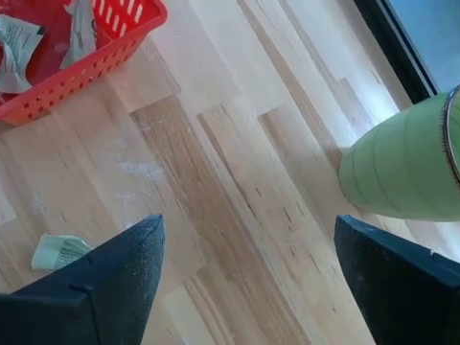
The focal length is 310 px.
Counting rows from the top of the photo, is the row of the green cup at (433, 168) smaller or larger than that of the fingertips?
smaller
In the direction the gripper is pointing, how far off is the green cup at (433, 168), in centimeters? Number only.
7.7
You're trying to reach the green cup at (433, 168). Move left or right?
right
